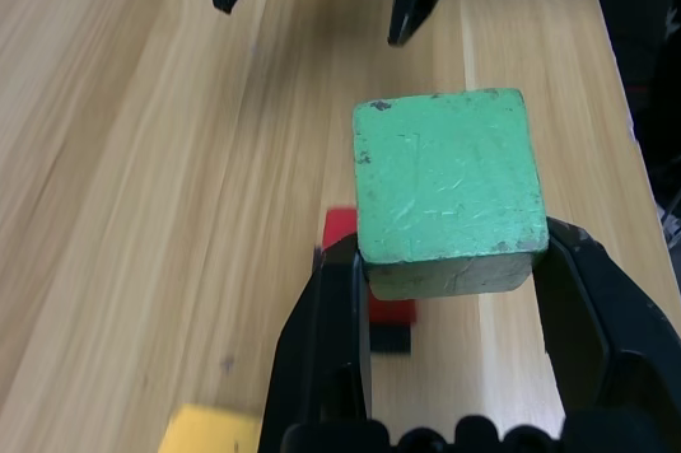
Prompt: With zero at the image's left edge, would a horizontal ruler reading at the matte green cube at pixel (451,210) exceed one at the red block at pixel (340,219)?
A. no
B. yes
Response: B

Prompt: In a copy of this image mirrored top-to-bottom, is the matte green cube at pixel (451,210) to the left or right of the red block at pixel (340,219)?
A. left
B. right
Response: B

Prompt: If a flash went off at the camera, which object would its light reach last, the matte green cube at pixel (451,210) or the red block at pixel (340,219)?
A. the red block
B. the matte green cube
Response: A

